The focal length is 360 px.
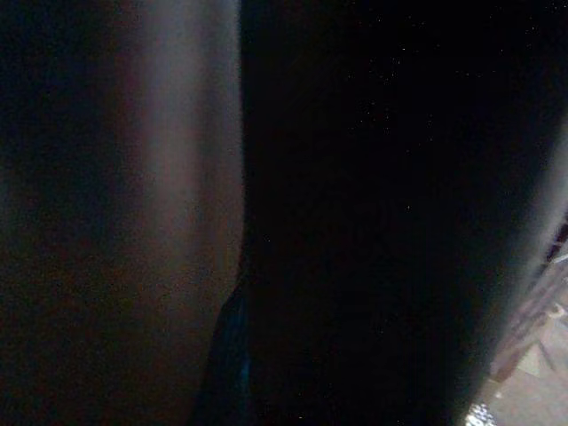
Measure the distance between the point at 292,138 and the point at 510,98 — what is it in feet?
0.13

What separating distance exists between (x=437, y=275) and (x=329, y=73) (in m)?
0.04

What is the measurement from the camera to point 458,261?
0.07 meters

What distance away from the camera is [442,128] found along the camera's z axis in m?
0.06

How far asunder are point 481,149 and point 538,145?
11 mm

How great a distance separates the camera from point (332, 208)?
0.08m

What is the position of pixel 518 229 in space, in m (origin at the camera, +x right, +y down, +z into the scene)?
(0.045, 0.004, 0.069)

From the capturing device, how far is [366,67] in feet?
0.21

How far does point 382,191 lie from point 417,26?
0.03m

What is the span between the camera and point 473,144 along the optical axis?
0.06 metres

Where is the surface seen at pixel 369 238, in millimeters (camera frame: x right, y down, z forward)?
(17, 6, 72)

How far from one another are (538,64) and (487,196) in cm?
2.4

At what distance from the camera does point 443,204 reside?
6.7cm

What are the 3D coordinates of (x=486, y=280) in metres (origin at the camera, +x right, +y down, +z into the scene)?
(0.040, 0.014, 0.071)

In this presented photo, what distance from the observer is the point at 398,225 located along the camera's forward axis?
0.07 m

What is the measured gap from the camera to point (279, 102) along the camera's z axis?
7.2 cm

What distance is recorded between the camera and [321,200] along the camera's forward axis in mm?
78

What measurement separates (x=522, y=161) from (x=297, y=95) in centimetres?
4.3
